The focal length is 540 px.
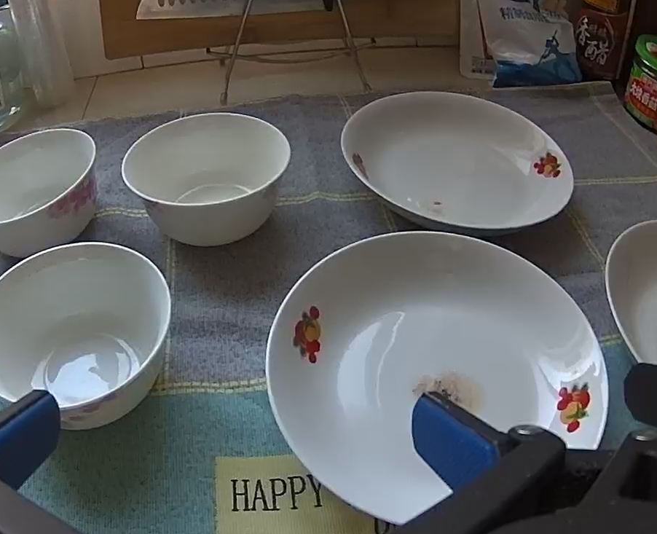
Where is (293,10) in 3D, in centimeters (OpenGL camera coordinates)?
(-2.7, 24.4, -48.0)

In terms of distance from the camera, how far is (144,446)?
262 mm

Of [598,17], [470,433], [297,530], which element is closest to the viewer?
[470,433]

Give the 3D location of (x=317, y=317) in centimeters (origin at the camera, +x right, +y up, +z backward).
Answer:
(-0.6, -2.8, -30.7)

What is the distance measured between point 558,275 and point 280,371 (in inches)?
8.25

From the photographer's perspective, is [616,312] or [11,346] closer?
[11,346]

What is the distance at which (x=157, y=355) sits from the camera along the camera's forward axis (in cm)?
25.2

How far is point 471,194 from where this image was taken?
409mm

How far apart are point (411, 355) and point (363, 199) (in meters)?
0.141

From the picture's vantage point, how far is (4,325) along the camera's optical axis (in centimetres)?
26.4

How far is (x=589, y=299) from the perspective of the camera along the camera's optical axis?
343 millimetres

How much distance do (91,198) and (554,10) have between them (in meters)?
0.529

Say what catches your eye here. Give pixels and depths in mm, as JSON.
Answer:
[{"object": "grey-green towel", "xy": [213, 258], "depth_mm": 359}]

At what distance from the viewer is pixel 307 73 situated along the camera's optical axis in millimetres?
552

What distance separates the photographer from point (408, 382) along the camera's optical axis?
0.293 meters

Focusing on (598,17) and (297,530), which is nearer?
(297,530)

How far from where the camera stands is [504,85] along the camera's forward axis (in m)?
0.549

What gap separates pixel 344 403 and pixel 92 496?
14.0 cm
